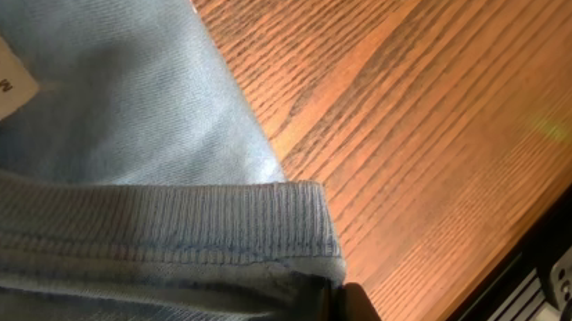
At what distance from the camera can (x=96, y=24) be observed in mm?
106

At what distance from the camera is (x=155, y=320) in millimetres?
107

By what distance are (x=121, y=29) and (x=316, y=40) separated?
0.068 metres

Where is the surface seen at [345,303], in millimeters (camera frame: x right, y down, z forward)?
(11, 25, 79)

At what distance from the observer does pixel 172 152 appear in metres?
0.132

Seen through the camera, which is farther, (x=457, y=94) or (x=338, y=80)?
(x=457, y=94)

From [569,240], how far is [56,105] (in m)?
0.294

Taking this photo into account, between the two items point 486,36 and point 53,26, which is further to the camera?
point 486,36

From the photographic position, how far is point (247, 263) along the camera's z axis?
0.334ft

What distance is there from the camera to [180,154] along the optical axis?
0.437 ft

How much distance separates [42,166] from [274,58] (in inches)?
2.94

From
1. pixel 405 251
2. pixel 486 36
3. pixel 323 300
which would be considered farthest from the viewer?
pixel 405 251

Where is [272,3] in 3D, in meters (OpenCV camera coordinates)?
(-0.004, -0.050, 0.142)

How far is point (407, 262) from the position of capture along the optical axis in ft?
0.781

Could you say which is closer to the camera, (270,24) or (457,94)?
(270,24)

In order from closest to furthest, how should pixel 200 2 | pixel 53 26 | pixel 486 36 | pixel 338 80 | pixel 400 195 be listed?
pixel 53 26
pixel 200 2
pixel 338 80
pixel 486 36
pixel 400 195

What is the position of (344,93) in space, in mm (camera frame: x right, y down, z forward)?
(23, -26, 170)

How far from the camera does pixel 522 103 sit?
0.739 feet

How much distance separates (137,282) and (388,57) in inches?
4.73

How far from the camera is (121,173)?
0.127 metres

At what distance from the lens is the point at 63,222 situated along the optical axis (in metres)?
0.106

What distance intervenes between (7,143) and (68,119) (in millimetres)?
13

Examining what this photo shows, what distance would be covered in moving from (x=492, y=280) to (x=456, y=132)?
13.3cm
